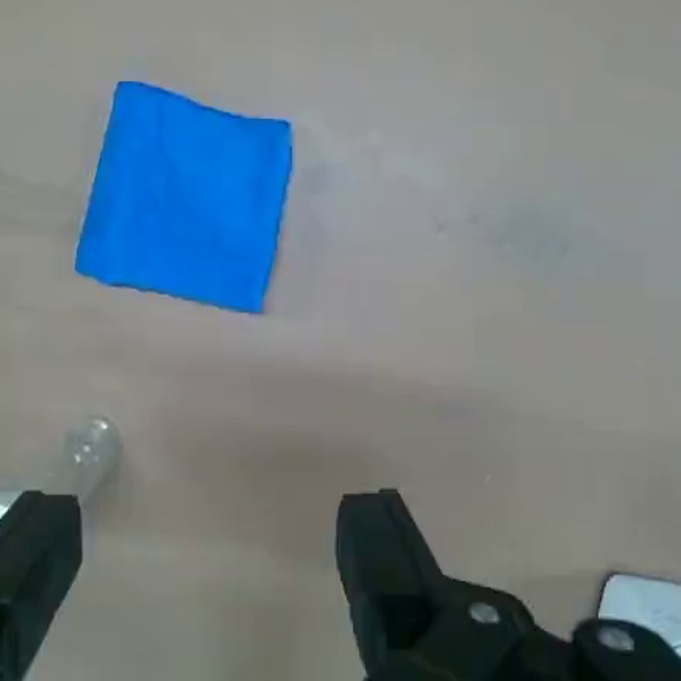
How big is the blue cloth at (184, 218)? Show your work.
True span ≈ 18.2 cm
Opposite edges: (166, 293), (211, 108)
Span in pixels = √((211 − 166)² + (293 − 108)²) = 190 px
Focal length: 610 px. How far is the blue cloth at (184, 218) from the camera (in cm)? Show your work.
Depth = focal length × true span ÷ span in pixels = 610 × 18.2 ÷ 190 = 58.4 cm
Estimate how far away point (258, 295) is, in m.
0.585
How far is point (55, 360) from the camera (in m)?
0.620
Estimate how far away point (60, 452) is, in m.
0.592
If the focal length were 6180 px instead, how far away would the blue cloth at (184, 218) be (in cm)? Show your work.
Depth = focal length × true span ÷ span in pixels = 6180 × 18.2 ÷ 190 = 592.0 cm
